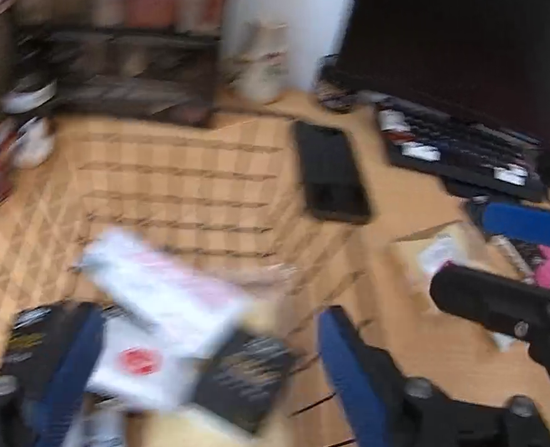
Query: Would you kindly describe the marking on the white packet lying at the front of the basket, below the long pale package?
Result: It has a red, roundish mark on it.
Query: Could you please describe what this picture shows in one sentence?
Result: A blurry view from a gripper shows a wire basket holding several small packets on a wooden desk, with a phone, a keyboard and a dark screen nearby.
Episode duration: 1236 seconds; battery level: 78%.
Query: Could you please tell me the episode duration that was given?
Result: 1236 seconds
Query: How far away does the black phone near (331, 170) sit from the point where this was shot?
Result: 428 millimetres.
Query: How far does the camera sit from the keyboard near (456, 151)?
Result: 497 millimetres.
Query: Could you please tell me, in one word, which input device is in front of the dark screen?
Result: Keyboard
Query: Give me the range from the camera to pixel (139, 94).
Result: 399 millimetres.
